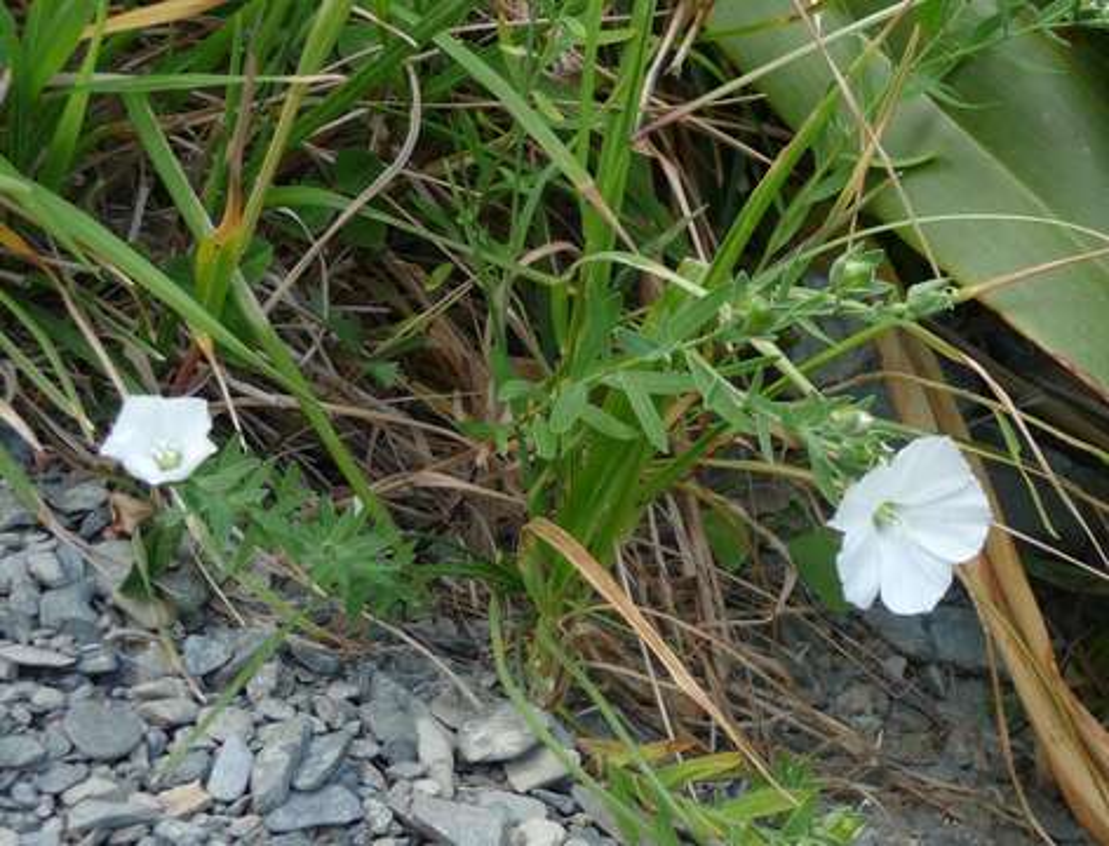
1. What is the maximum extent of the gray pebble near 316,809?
1.2 cm
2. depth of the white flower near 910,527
36.3 cm
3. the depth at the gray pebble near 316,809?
37.3 cm
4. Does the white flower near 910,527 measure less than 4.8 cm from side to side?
yes
